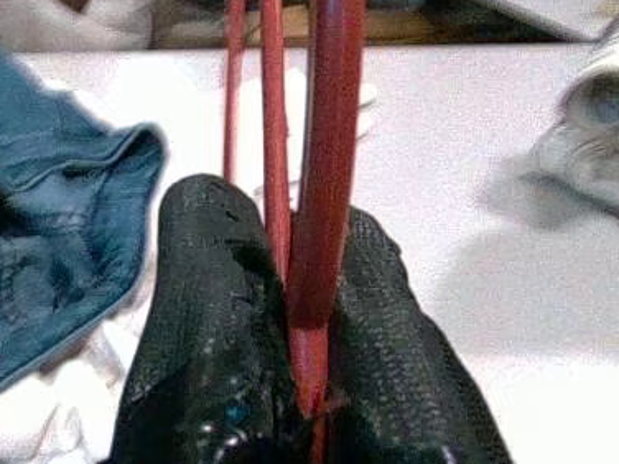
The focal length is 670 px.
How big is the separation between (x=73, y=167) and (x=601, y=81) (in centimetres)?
28.9

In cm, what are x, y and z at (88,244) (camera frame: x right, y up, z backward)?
(-10.6, -0.6, -30.8)

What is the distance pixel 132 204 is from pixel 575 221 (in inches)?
11.06

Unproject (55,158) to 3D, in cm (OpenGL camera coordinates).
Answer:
(-14.2, 4.0, -35.4)

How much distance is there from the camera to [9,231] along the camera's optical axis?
0.306 m

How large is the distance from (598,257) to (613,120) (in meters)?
0.080

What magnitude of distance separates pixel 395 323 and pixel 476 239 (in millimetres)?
367

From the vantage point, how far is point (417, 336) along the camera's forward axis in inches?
2.60

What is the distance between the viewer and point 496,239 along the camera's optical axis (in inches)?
16.69

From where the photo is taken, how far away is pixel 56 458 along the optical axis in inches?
8.98

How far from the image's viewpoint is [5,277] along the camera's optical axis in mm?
286

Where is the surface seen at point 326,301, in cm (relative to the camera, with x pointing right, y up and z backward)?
(0.1, -0.7, -6.6)

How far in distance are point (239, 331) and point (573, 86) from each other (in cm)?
36.0

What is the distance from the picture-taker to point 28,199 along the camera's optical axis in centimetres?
31.8

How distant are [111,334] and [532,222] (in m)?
0.286

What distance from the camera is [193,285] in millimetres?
67

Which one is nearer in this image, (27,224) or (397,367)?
(397,367)

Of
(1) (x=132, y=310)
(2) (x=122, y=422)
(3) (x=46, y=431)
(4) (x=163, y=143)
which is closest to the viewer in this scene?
(2) (x=122, y=422)

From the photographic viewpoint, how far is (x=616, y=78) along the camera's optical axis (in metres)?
0.353

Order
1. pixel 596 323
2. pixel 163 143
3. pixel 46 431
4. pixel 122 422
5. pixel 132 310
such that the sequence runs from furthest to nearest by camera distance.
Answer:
pixel 163 143 > pixel 596 323 > pixel 132 310 > pixel 46 431 > pixel 122 422

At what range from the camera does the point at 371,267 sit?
0.246 ft

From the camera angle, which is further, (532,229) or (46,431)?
(532,229)

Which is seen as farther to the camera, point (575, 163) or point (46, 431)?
point (575, 163)
